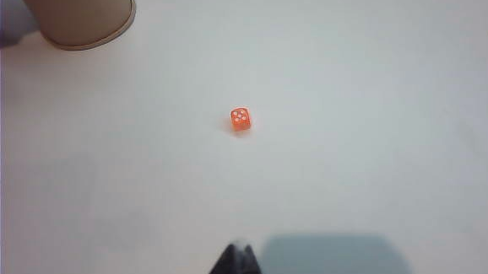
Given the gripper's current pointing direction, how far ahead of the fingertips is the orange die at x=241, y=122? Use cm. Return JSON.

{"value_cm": 15.0}

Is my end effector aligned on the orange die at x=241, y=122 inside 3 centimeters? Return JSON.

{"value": false}

